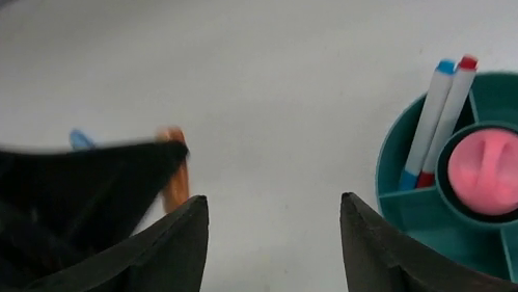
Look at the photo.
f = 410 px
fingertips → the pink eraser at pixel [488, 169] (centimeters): 12
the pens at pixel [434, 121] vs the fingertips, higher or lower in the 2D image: higher
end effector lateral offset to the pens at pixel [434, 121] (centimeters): right by 11
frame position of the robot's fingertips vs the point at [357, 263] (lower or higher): higher
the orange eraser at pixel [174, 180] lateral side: left
